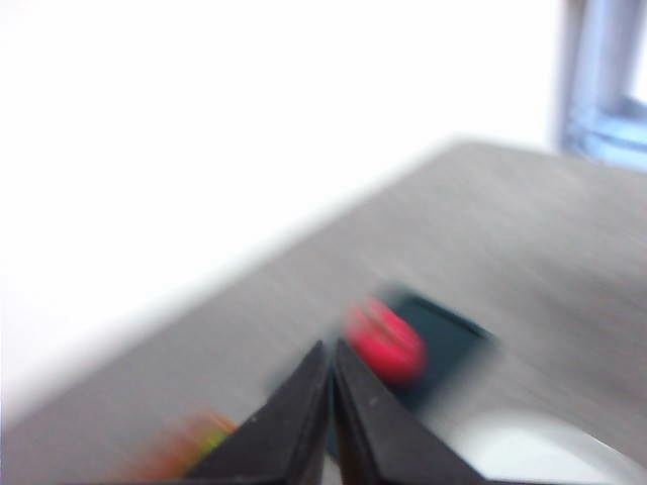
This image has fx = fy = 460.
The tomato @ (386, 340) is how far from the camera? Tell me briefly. Looking through the camera, the tomato @ (386, 340) is about 56.7 centimeters away.
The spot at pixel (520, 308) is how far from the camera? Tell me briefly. Looking through the camera, the spot at pixel (520, 308) is about 66.2 centimeters away.
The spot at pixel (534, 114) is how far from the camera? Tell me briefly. Looking through the camera, the spot at pixel (534, 114) is about 140.1 centimeters away.
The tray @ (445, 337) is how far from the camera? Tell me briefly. Looking through the camera, the tray @ (445, 337) is about 62.7 centimeters away.
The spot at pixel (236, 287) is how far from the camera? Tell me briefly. Looking through the camera, the spot at pixel (236, 287) is about 79.5 centimeters away.
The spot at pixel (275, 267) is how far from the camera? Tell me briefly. Looking through the camera, the spot at pixel (275, 267) is about 83.2 centimeters away.
